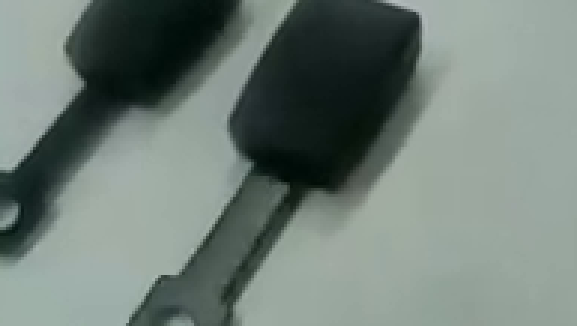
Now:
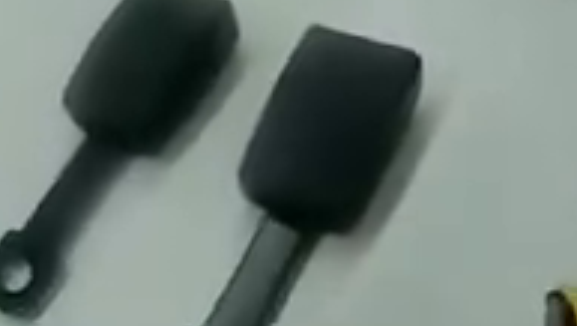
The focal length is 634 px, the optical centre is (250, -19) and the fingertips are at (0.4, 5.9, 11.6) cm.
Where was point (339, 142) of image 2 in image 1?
[333, 98]
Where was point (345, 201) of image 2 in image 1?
[335, 157]
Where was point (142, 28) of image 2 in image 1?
out of view
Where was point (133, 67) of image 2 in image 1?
[134, 19]
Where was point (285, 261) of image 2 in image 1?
[271, 213]
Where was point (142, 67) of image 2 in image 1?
[143, 20]
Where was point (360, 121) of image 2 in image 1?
[355, 78]
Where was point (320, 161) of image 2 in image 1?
[312, 116]
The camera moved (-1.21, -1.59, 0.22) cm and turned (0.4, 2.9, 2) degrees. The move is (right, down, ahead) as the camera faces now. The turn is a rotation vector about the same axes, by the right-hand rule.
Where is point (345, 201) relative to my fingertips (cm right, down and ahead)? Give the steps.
Match in image 1: (335, 157)
Lens distortion: too large to triangulate
Estimated depth ≈ 20.3 cm
Right of the camera ≈ 3.2 cm
Down from the camera ≈ 7.4 cm
From the fingertips = (right, down, depth) − fingertips = (3.2, 7.4, 20.3) − (0.4, 5.9, 11.6) = (2.8, 1.5, 8.7) cm
Between the fingers? no
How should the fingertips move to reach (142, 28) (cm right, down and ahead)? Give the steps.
Match in image 1: out of view, so can't triangulate
Estimated depth ≈ 25.8 cm
Right of the camera = (x − centre x) × depth ÷ focal length = (142 − 250) × 25.8 ÷ 634 = -4.4 cm
Down from the camera = (y − centre y) × depth ÷ focal length = (28 − (-19)) × 25.8 ÷ 634 = 1.9 cm
From the fingertips = (right, down, depth) − fingertips = (-4.4, 1.9, 25.8) − (0.4, 5.9, 11.6) = (-4.8, -4.0, 14.2) cm
Between the fingers? no
